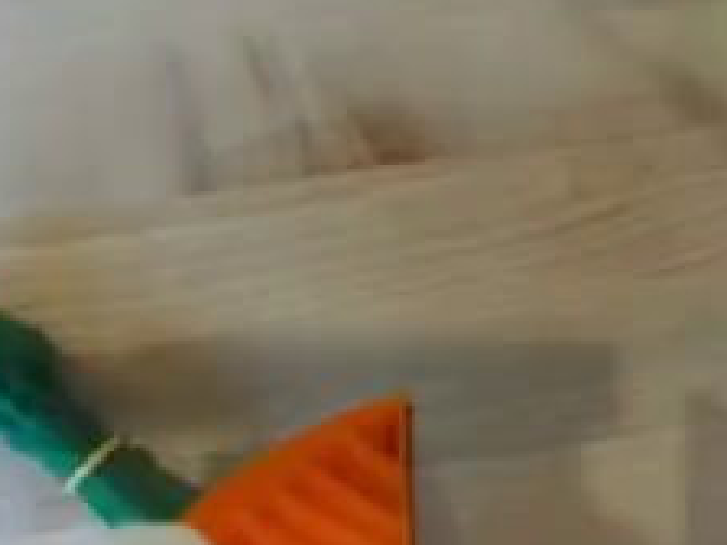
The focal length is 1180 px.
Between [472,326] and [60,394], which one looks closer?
[60,394]

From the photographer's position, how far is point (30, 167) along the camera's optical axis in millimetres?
350

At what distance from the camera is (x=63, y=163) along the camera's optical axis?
1.152ft

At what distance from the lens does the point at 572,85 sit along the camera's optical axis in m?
0.37

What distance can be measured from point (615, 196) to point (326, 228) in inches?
3.48

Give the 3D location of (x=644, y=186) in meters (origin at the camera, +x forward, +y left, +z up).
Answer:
(0.362, -0.086, 0.026)

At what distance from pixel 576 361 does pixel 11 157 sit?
0.575ft

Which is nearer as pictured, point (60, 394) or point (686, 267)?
point (60, 394)

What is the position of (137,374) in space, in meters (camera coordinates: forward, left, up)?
(0.342, 0.065, -0.030)

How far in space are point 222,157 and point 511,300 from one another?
9.5 cm

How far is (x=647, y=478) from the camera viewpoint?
0.35 meters

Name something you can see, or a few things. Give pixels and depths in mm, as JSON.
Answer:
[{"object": "vegetable", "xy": [47, 426], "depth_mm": 316}]

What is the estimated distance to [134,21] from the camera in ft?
1.18

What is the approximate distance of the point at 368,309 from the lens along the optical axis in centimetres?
35.0

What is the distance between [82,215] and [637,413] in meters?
0.17

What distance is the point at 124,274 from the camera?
1.138 ft

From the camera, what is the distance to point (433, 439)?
1.131 ft
